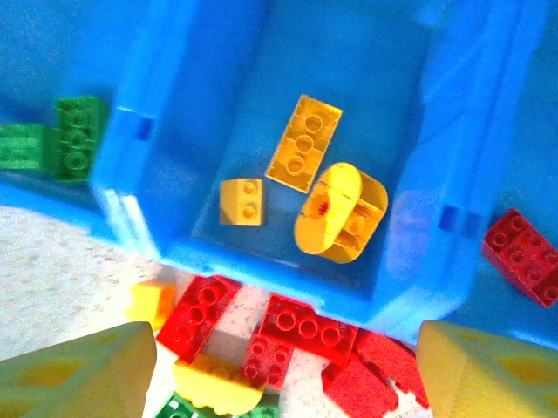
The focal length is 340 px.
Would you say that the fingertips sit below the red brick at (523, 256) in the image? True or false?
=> True.
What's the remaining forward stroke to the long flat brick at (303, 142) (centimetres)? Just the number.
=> 17.0
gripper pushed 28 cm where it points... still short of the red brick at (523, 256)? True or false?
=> False.
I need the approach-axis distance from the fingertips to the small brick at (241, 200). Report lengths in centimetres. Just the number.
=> 14.2
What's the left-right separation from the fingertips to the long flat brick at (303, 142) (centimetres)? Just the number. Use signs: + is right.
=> 1.4
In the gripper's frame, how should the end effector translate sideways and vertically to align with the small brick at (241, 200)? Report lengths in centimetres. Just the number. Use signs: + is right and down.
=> [-2.9, 2.3]
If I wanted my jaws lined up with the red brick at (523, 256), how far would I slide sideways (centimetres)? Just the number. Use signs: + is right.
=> 16.1
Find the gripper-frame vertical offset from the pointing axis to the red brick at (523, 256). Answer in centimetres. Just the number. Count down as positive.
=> 5.4
